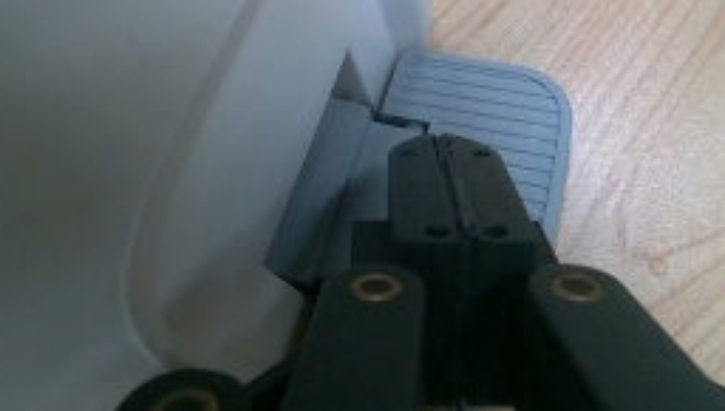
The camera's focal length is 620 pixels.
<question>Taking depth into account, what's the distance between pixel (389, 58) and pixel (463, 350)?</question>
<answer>7.0cm</answer>
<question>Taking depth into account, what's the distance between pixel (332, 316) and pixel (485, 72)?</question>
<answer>7.9cm</answer>
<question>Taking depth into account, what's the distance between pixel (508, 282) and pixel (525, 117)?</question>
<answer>5.4cm</answer>
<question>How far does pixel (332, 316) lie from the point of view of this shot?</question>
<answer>6.6cm</answer>
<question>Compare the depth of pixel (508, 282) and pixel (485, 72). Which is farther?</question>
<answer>pixel (485, 72)</answer>
